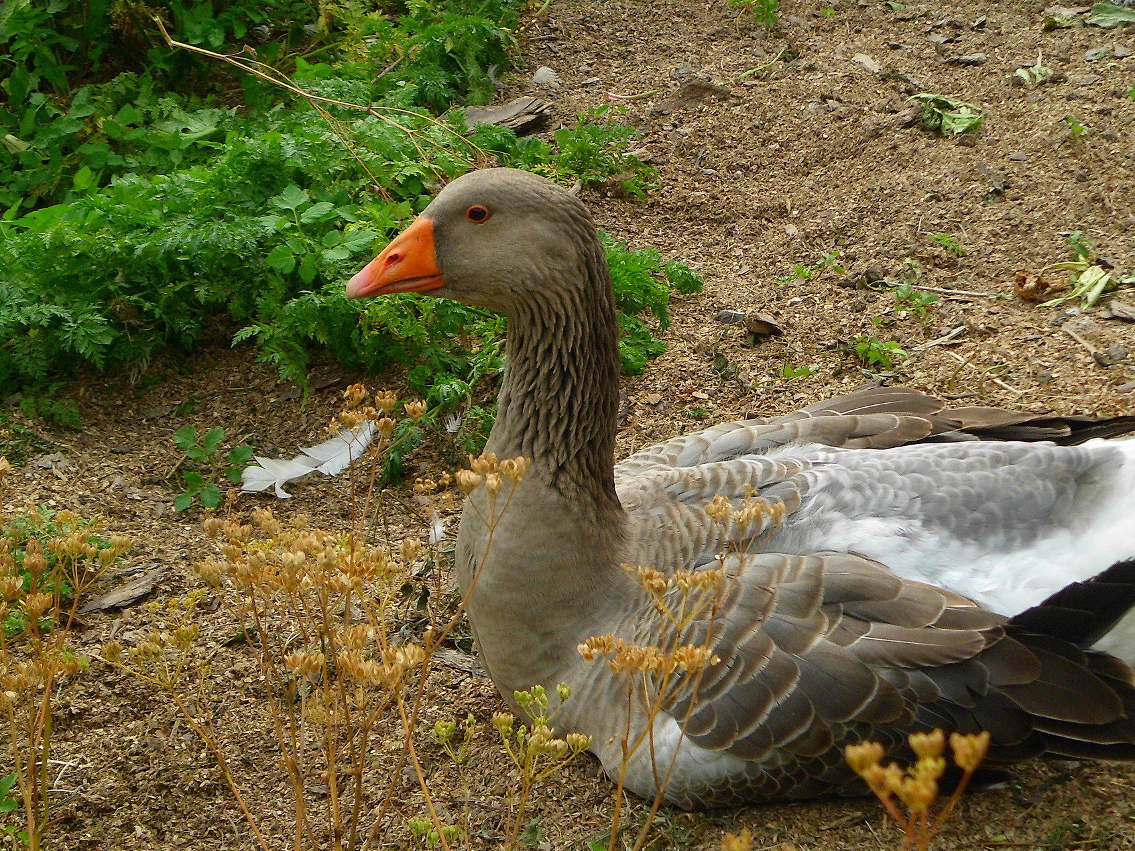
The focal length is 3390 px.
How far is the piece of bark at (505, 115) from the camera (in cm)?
326.0
